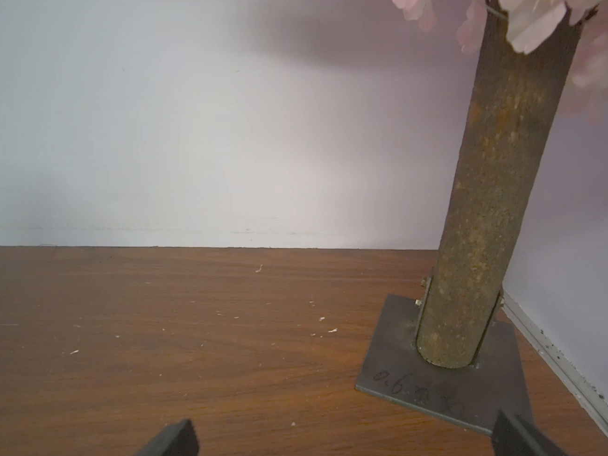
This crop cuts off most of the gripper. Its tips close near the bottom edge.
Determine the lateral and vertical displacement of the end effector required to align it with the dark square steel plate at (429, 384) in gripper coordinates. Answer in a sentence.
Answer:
To line the gripper up with the dark square steel plate at (429, 384) in its own frame, it should move 3.4 inches right and 5.5 inches down.
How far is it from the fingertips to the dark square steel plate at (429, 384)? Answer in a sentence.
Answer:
The straight-line distance between the gripper tips and the dark square steel plate at (429, 384) is 8.7 inches.
